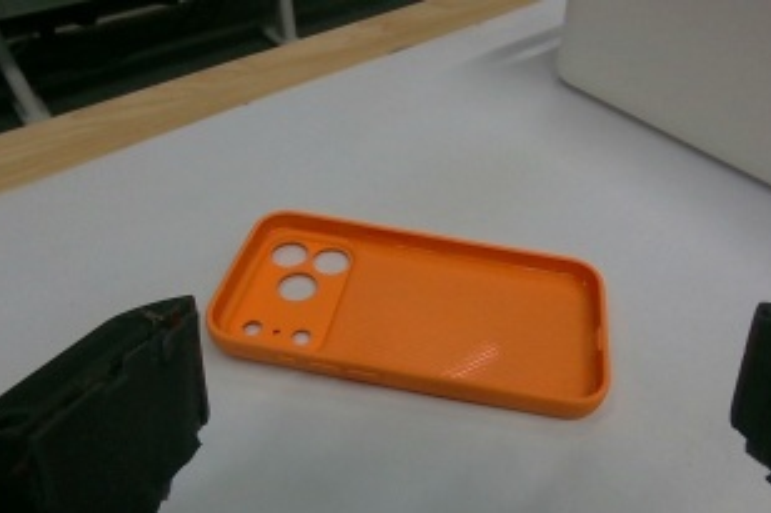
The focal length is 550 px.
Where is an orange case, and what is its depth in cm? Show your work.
Location: (439, 316)
Edge pixels: (224, 278), (606, 345)
Size in the image = √((606 - 224)² + (345 - 278)²) = 388 px
True size ≈ 15.5 cm
Distance = focal length × true size / size in the image = 550 × 15.5 / 388 = 22.0 cm
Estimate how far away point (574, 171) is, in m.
0.295
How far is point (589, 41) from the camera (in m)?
0.322
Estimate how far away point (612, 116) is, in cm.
33.4
